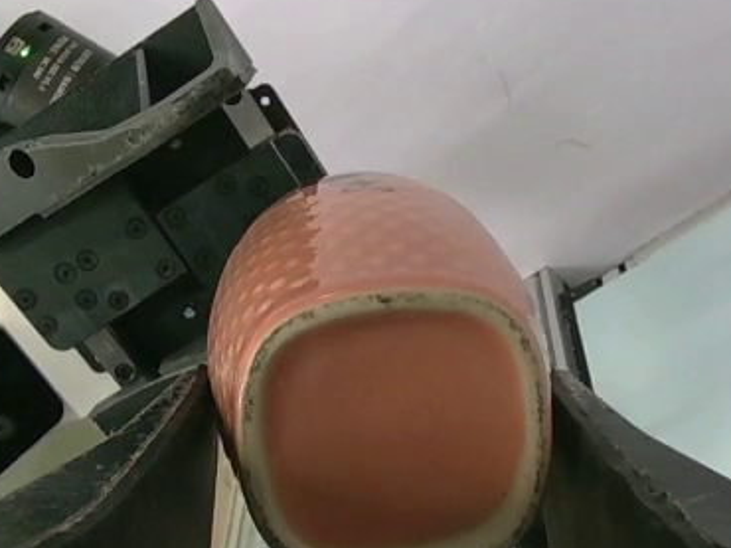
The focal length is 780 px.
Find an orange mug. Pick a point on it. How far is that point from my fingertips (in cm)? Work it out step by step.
Where the fingertips would meet: pixel (384, 379), depth ≈ 14.9 cm
Orange mug: pixel (378, 374), depth ≈ 10.5 cm
Ahead = object depth - fingertip depth = 10.5 - 14.9 = -4.4 cm
Right of the fingertips ≈ 0.0 cm
Down from the fingertips ≈ -0.6 cm
Straight-line distance = √(ahead² + right² + down²) = √((-4.4)² + 0.0² + (-0.6)²) = 4.4 cm
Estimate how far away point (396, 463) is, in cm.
10.8
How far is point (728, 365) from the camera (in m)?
0.65
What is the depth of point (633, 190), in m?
0.81
